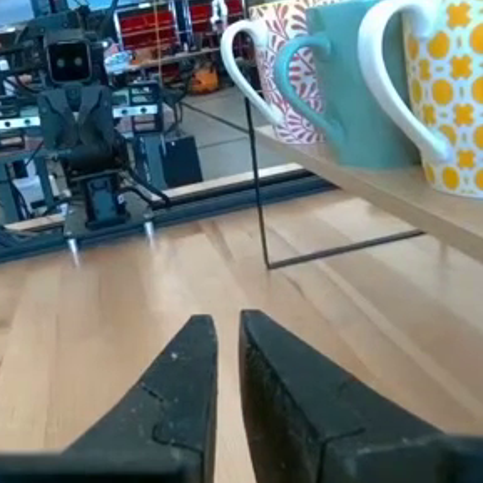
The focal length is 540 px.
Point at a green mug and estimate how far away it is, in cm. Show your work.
Location: (371, 144)
Edge pixels: (331, 4), (353, 166)
Span in the image = √((353 - 331)² + (166 - 4)²) = 163 px
Real span ≈ 9.5 cm
Distance from the camera = focal length · real span / span in the image = 540 · 9.5 / 163 = 31.5 cm
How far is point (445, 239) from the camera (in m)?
0.24
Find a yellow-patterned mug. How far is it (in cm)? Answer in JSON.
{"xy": [478, 126], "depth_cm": 23.5}
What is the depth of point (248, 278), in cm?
56.3
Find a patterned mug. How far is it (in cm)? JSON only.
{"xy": [274, 25], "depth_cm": 38.9}
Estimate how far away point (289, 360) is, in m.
0.08
